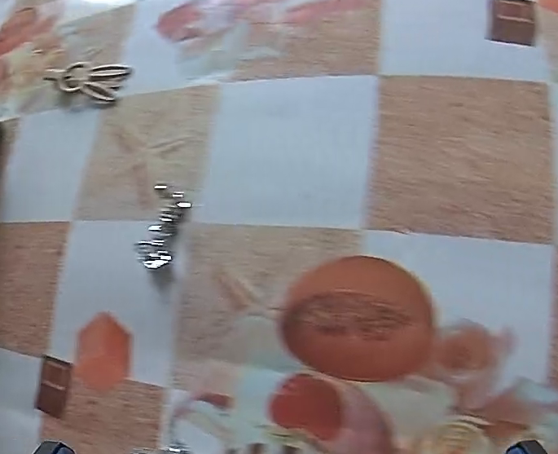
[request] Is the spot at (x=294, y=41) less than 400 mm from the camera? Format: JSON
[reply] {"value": true}
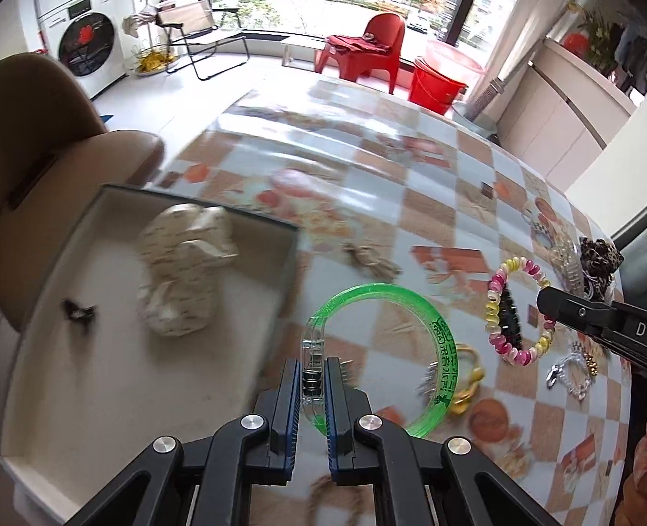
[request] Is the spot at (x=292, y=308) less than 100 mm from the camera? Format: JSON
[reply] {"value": false}
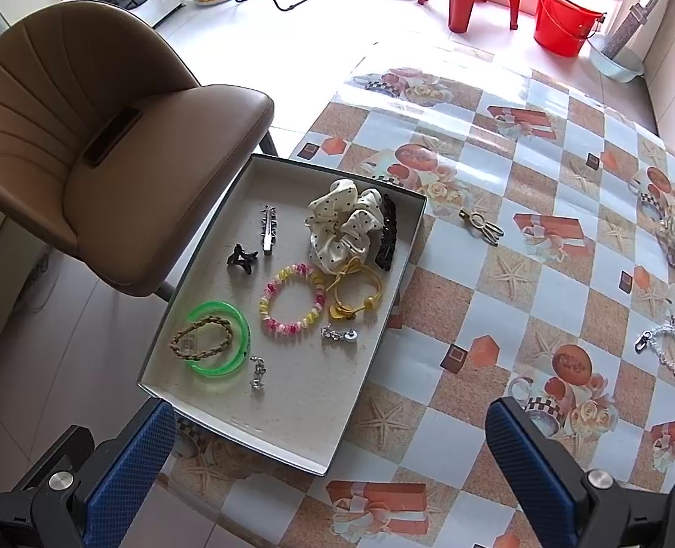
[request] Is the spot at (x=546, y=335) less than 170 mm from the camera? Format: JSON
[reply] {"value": false}
